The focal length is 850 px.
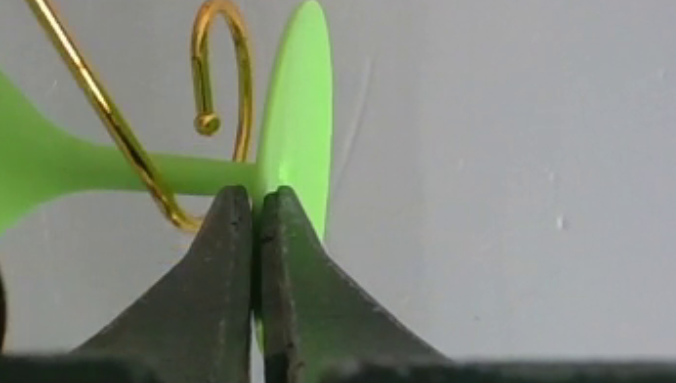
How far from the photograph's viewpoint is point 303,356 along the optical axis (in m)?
0.078

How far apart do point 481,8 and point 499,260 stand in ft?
0.409

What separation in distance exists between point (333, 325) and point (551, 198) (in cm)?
34.4

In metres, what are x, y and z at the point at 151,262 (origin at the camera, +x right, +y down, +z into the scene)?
(-0.114, 0.043, 0.511)

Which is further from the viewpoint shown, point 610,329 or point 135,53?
point 135,53

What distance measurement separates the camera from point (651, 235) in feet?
1.320

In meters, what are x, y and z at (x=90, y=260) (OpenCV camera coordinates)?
(-0.157, 0.043, 0.528)

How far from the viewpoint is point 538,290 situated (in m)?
0.427

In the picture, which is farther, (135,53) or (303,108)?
(135,53)

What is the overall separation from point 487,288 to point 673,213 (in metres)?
0.095

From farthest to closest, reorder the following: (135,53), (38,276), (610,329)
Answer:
(38,276) > (135,53) > (610,329)

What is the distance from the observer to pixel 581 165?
1.335 feet

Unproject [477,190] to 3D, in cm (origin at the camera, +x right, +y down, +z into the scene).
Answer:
(6.8, -0.1, 42.8)

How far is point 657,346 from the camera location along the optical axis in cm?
41.1

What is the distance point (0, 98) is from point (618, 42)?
29.8 cm

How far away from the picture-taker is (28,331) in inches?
21.90

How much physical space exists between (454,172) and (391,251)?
0.179ft

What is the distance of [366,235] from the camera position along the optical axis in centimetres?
45.6

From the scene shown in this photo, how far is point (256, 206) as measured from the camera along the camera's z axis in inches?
5.32

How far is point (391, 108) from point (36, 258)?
0.864ft

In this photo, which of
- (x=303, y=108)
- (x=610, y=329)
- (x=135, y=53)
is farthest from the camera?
(x=135, y=53)

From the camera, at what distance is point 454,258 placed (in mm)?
440
